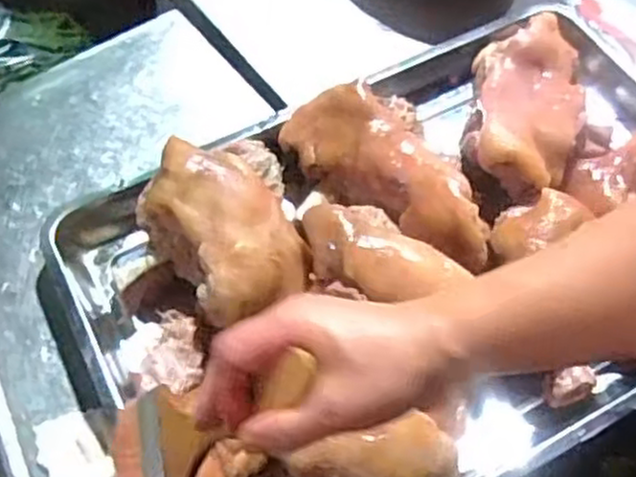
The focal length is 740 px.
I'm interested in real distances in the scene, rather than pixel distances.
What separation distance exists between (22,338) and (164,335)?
0.128 meters

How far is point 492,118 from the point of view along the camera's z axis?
0.658 metres

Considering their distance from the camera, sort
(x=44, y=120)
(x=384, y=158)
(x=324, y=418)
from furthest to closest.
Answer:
(x=44, y=120) > (x=384, y=158) > (x=324, y=418)

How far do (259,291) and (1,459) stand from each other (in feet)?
0.777

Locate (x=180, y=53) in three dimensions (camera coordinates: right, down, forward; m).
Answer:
(-0.156, -0.211, 0.841)

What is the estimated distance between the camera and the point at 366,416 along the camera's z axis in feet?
1.247

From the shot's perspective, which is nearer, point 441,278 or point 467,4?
point 441,278

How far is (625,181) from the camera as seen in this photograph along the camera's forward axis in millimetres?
695

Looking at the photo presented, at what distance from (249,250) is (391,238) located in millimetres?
114

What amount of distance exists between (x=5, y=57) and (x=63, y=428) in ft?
1.907

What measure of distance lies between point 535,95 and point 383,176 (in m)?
0.167

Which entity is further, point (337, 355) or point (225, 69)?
point (225, 69)

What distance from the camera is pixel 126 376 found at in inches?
24.64

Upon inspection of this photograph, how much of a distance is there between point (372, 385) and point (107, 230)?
39.4 cm

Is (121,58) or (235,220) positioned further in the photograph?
(121,58)

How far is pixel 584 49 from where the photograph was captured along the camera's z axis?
78.7 cm

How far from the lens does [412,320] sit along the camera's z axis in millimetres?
397

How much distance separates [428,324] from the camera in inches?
15.40

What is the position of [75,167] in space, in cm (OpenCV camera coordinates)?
(-24.5, -7.2, 74.6)

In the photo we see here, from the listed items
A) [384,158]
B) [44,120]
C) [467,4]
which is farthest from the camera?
[467,4]

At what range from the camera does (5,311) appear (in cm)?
66.1

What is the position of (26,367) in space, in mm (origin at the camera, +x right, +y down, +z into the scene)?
(-249, 110, 634)

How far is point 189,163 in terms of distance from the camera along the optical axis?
0.619 metres
